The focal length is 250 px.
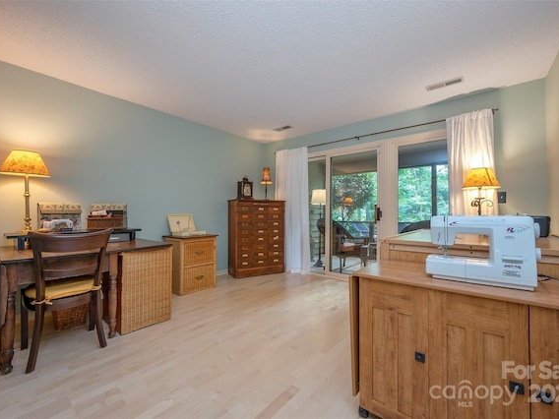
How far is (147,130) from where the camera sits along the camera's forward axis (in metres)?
3.44

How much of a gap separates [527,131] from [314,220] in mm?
2987

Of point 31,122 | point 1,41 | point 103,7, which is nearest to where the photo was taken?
point 103,7

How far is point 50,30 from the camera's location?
2.01m

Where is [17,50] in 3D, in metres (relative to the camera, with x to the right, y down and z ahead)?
(-2.26, -1.37, 2.26)

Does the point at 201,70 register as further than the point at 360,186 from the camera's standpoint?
No

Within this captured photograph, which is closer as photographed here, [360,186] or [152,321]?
[152,321]

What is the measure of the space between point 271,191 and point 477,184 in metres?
3.36

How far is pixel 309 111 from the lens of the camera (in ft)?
11.3

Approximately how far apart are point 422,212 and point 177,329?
127 inches

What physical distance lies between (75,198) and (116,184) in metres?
0.44

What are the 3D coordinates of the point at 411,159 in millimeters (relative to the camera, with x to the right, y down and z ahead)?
(1857, -695, 3446)

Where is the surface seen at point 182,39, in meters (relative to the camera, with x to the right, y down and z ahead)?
(-0.77, -1.36, 2.05)

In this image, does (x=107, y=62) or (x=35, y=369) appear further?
(x=107, y=62)

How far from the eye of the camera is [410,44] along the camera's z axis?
2032 millimetres

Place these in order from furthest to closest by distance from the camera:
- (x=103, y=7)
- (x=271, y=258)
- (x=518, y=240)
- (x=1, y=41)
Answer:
(x=271, y=258) → (x=1, y=41) → (x=103, y=7) → (x=518, y=240)

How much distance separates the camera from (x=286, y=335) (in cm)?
218

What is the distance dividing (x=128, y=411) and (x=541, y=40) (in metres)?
3.84

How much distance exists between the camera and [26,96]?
8.44 ft

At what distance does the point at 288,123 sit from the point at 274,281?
247 centimetres

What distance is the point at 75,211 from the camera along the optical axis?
2757 millimetres

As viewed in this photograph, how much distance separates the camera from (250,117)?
3684 millimetres

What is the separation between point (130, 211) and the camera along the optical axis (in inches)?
129
